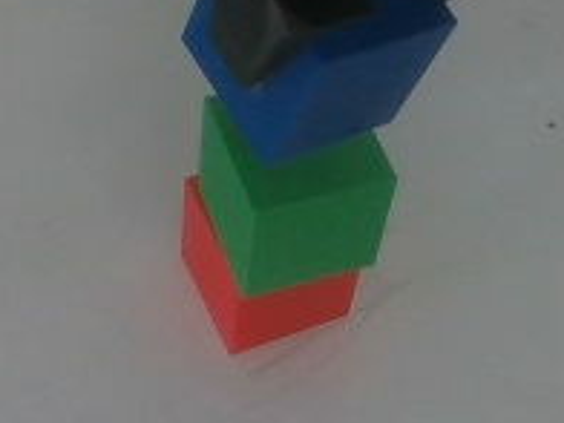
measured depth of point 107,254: 52 cm.
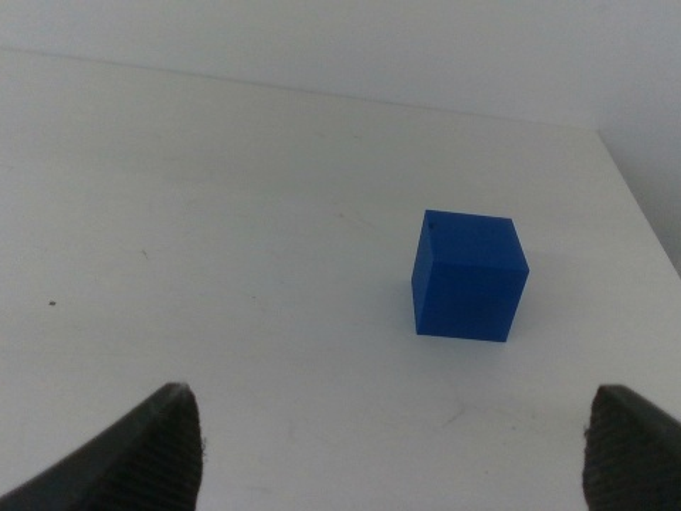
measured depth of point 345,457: 29 cm.
